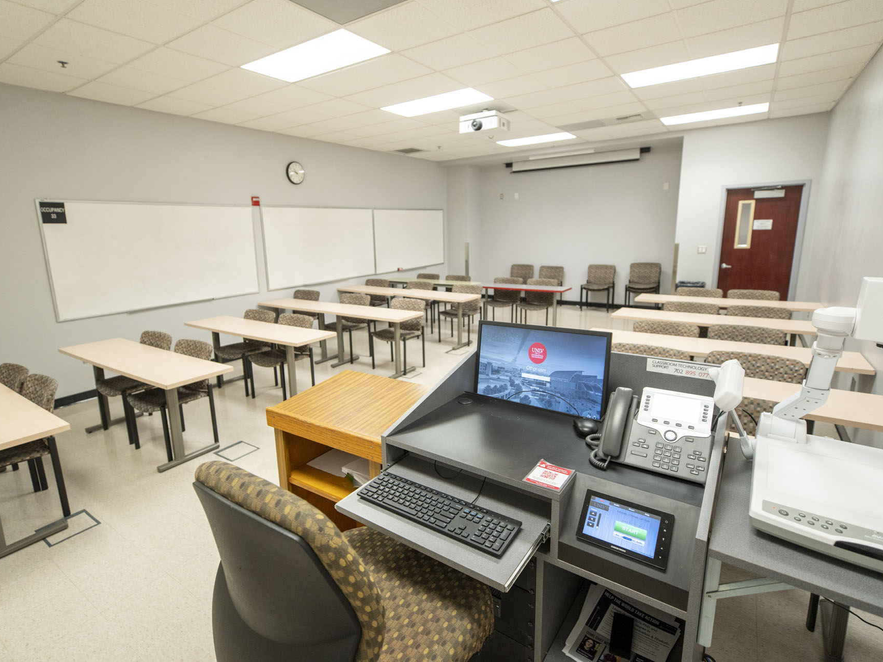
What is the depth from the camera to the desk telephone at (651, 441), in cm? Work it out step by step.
Edges: (589, 438), (711, 456)
Physical span across the line of sight ≈ 35.8 cm
Span in the image = √((711 - 589)² + (456 - 438)²) = 123 px
Focal length ≈ 440 px
Depth = focal length × physical span / span in the image = 440 × 35.8 / 123 = 128.1 cm
